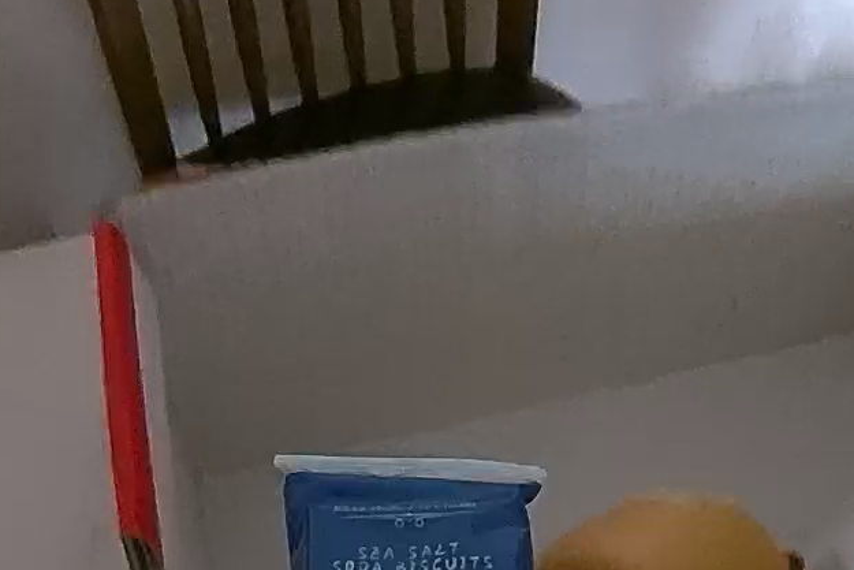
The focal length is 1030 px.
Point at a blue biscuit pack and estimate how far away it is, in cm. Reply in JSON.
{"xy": [401, 550], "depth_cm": 15.0}
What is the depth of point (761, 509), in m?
0.300
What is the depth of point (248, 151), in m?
0.951
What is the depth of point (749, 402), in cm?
32.6
